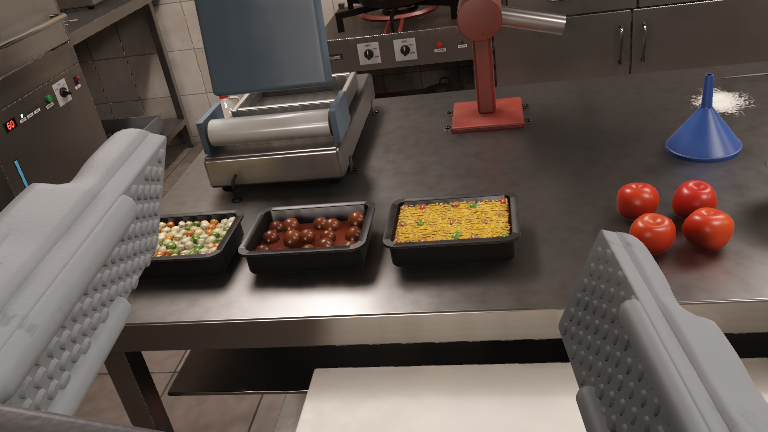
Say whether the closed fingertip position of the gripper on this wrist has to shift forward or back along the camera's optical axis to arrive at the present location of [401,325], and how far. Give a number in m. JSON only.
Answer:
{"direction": "forward", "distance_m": 0.714}

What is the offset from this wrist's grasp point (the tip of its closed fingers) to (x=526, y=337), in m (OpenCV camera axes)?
(0.179, 0.147, 0.699)

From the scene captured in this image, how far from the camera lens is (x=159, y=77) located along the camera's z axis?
149.21 inches

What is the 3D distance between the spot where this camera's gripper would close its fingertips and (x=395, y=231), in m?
0.83

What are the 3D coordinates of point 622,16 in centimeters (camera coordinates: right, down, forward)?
(92.2, -77.1, 264.2)

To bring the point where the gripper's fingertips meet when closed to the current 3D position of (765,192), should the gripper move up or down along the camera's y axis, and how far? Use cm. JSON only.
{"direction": "up", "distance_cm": 3.8}

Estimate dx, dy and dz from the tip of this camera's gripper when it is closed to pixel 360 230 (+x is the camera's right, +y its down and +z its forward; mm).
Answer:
(-33, 16, 846)

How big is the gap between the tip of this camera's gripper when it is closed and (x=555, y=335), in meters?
0.74

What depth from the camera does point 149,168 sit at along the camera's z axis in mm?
131

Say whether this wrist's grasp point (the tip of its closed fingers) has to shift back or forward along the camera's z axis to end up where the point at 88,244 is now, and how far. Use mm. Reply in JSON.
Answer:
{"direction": "back", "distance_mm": 49}

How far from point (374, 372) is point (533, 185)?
414 mm

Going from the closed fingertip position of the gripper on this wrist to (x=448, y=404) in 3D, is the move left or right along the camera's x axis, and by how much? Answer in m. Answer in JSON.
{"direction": "right", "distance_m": 0.079}

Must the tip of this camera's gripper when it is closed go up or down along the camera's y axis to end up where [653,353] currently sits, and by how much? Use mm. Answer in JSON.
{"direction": "down", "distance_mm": 18}

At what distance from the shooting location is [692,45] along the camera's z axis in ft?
8.74

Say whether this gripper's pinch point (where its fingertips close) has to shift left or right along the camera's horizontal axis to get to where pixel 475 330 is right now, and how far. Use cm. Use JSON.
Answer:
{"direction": "right", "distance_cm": 11.6}

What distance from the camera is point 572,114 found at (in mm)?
1323

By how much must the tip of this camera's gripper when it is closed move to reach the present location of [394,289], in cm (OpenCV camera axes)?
(1.6, 9.3, 75.2)

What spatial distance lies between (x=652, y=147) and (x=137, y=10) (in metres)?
3.17

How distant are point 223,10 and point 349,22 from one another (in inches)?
79.67

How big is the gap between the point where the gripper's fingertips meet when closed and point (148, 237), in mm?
49
